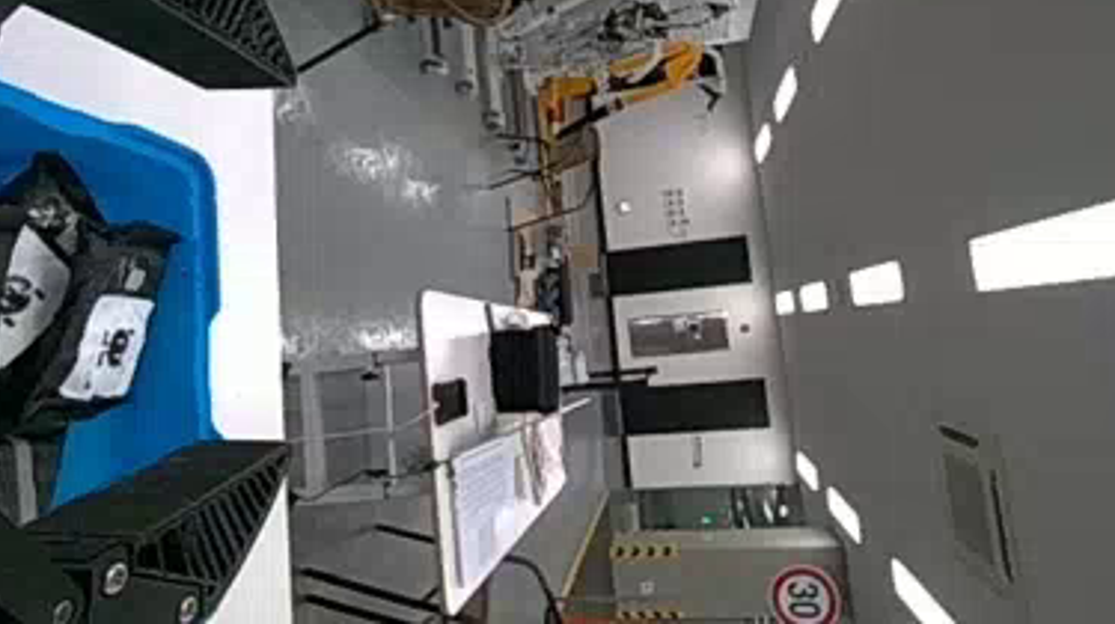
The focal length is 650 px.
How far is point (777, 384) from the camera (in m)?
8.82
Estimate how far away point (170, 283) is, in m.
0.45
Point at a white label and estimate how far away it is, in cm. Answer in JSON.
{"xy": [111, 340], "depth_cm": 41.0}
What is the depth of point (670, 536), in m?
7.72
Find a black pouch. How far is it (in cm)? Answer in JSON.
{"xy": [72, 378], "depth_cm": 38.5}
